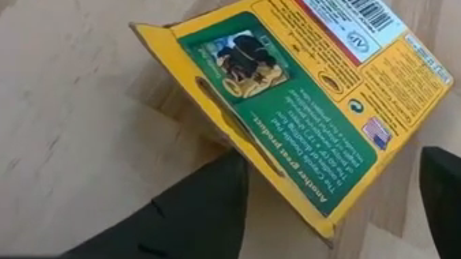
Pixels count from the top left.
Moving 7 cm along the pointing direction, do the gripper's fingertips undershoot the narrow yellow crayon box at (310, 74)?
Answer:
No.
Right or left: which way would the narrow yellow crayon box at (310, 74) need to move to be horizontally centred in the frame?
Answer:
Left.
